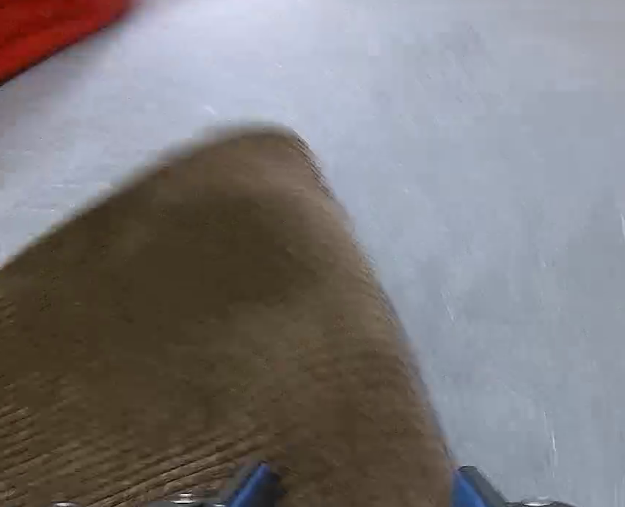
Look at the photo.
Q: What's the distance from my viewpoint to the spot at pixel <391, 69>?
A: Around 44.1 centimeters.
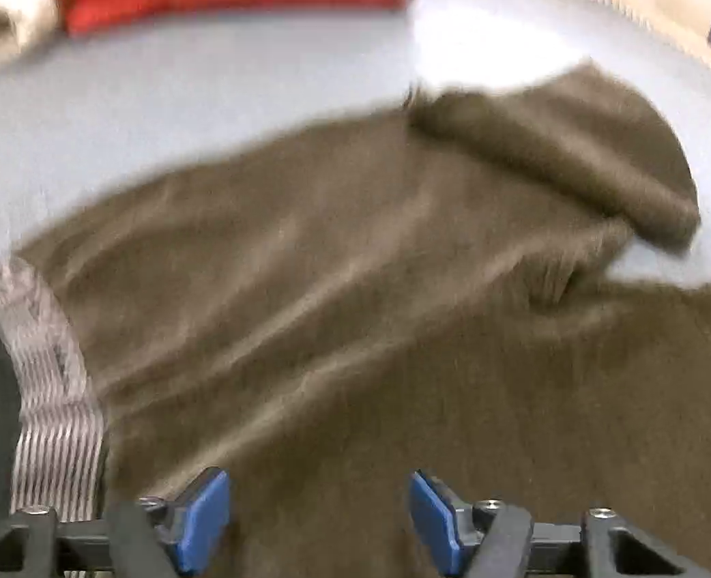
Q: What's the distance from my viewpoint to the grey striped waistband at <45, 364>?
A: Around 22.8 centimeters.
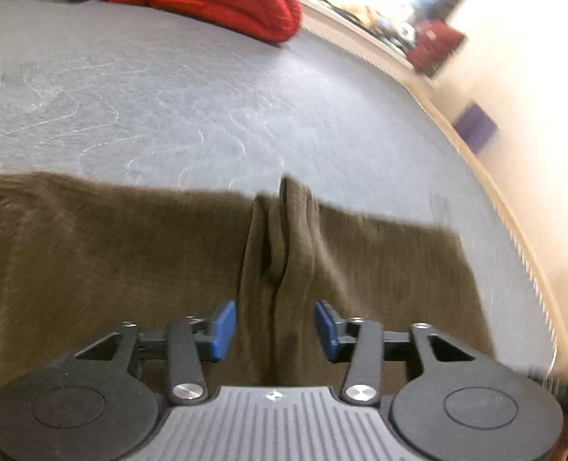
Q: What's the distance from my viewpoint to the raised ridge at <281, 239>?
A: Around 20.5 centimeters.
